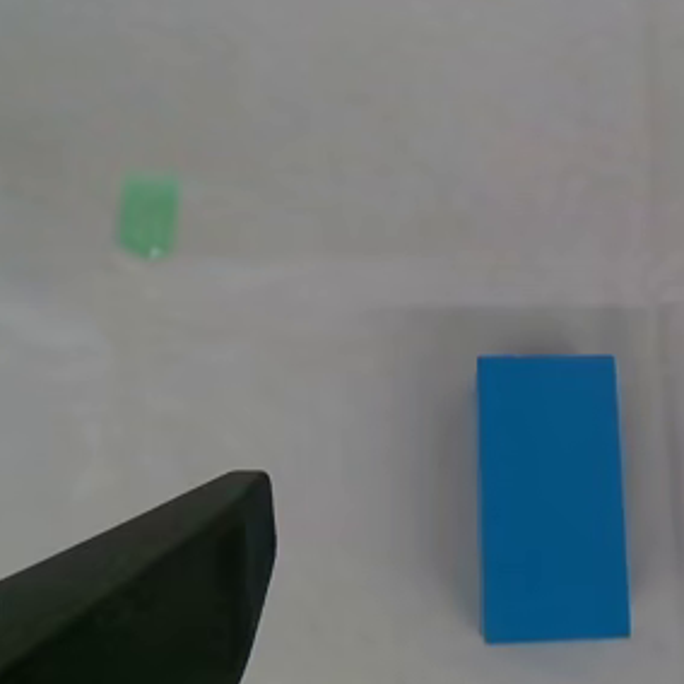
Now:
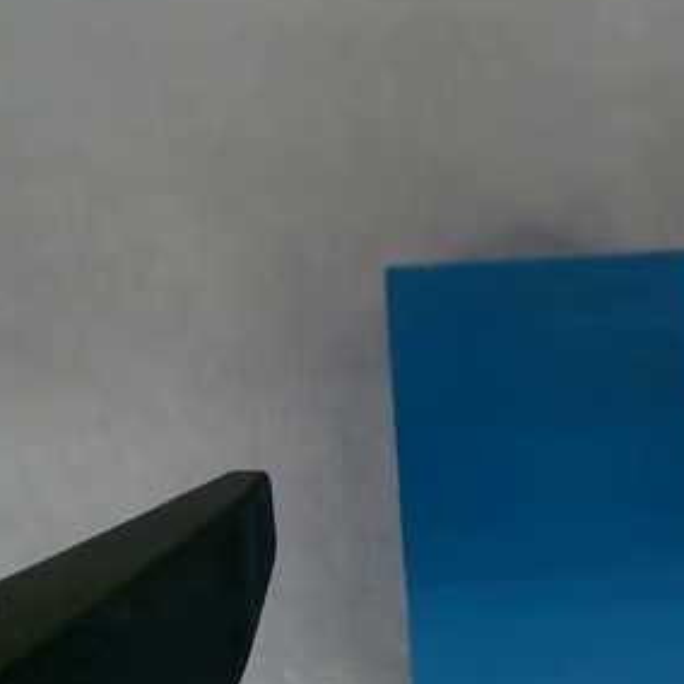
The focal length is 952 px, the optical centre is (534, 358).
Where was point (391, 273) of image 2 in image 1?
[479, 358]
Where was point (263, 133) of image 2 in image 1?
[408, 299]
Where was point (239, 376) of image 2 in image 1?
[391, 418]
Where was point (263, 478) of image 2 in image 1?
on the gripper
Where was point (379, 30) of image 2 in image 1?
[467, 251]
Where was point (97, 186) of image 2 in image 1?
[324, 322]
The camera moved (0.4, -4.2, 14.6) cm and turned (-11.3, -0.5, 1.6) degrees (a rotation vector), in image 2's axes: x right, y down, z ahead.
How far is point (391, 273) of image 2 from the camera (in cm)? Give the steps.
Same point in image 1: (479, 358)
Lens distortion: small
Corrected for the turn = (479, 358) rotated by (11.3, 0.5, -1.6) degrees = (484, 169)
Shift in y = 169 - 273 = -104 px
Pixels from centre = 169 - 358 = -189 px
Depth = (focal length × move down - pixels from centre × move ahead) / shift = (952 × (-4.2) - (-189) × 14.6) / (-104) = (-3998.4 - (-2759.4)) / (-104) = -1239 / (-104) = 11.9 cm
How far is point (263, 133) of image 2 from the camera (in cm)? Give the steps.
Same point in image 1: (408, 299)
Lens distortion: small
Corrected for the turn = (408, 299) rotated by (11.3, 0.5, -1.6) degrees = (408, 109)
Shift in x = 408 - 263 = 145 px
Pixels from centre = 408 - 534 = -126 px
Depth = (focal length × move right - pixels from centre × move ahead) / shift = (952 × 0.4 - (-126) × 14.6) / 145 = (380.8 - (-1839.6)) / 145 = 2220.4 / 145 = 15.3 cm
